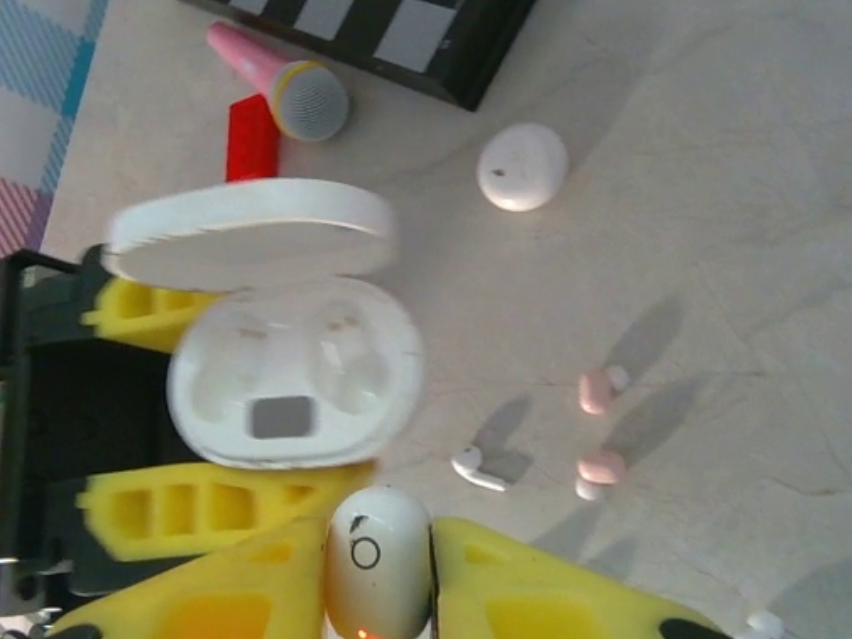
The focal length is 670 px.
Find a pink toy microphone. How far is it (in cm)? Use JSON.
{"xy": [279, 78], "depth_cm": 43.5}
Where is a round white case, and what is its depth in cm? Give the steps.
Pixel: (521, 166)
Opposite edges: (489, 200), (556, 133)
Size in pixels = sqrt((556 - 489)^2 + (200 - 133)^2) = 95 px
True size: about 5.0 cm
Distance from the camera = focal length * true size / size in pixels = 670 * 5.0 / 95 = 35.3 cm
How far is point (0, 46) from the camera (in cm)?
65.6
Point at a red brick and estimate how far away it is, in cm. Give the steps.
Pixel: (252, 139)
Opposite edges: (227, 137), (279, 140)
Size in pixels = sqrt((279 - 227)^2 + (140 - 137)^2) = 52 px
True size: about 3.8 cm
Distance from the camera = focal length * true size / size in pixels = 670 * 3.8 / 52 = 49.0 cm
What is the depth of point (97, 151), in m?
0.634
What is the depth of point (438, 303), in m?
0.394
